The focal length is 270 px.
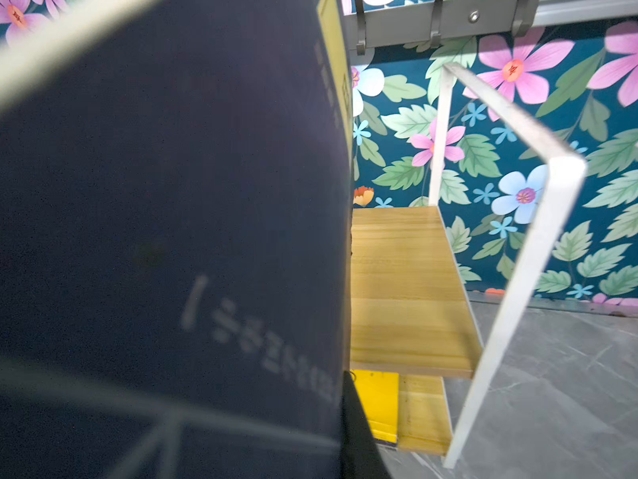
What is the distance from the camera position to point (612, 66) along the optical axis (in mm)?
282

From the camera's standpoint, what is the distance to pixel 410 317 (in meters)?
0.23

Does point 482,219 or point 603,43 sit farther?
point 482,219

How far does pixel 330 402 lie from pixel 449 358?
0.17 meters

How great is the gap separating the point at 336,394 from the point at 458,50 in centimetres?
37.3

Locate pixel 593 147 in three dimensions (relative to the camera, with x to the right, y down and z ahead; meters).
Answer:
(0.346, -0.109, 0.331)

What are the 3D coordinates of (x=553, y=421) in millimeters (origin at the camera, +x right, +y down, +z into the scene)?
(290, 211, 336)

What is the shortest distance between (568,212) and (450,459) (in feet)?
0.99

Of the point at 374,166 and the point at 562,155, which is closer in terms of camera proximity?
the point at 562,155

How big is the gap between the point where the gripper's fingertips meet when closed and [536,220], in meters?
0.11

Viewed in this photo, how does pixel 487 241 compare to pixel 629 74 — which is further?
pixel 487 241

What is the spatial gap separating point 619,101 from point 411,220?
0.26 metres

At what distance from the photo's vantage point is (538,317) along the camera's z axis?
1.430 feet

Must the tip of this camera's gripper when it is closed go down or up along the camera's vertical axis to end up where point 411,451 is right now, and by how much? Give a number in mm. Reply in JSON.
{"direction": "down", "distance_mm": 178}

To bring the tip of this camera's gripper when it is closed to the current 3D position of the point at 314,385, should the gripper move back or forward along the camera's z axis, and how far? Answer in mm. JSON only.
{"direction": "back", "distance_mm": 27}

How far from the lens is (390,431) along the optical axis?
0.936 feet

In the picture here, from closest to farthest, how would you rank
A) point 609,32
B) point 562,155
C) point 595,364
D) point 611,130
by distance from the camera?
point 562,155 → point 609,32 → point 611,130 → point 595,364

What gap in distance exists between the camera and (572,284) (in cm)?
45.1

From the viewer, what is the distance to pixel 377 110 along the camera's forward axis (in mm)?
367

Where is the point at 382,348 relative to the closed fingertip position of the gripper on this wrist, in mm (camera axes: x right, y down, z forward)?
(51, 33, 120)

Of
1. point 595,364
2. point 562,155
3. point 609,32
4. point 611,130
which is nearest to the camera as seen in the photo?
point 562,155

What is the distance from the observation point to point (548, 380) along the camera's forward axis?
0.37 m

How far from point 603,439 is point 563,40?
0.43 m

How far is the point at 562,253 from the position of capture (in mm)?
424

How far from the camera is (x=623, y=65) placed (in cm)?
27.9

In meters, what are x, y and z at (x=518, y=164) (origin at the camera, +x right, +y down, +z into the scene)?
(0.274, -0.097, 0.365)
